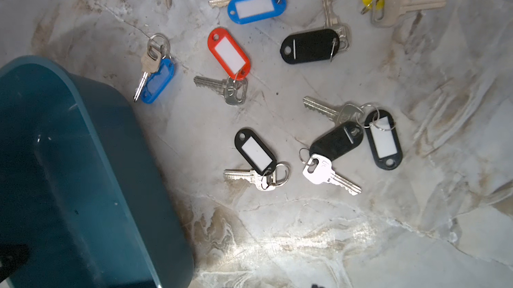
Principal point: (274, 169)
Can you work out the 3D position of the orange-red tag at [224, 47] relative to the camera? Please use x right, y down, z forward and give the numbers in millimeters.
(-43, -100, 205)

